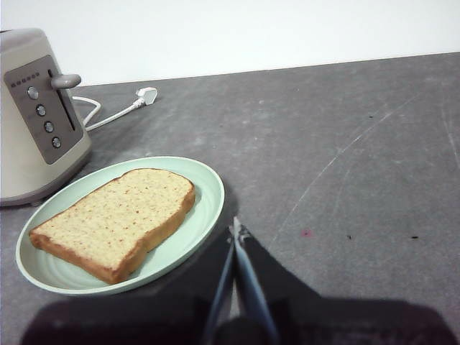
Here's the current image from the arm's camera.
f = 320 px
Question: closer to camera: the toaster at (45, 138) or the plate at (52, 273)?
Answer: the plate

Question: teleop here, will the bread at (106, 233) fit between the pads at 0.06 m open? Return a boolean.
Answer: false

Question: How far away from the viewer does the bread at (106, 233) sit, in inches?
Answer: 11.7 in

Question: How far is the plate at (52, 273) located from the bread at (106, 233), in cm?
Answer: 5.6 cm

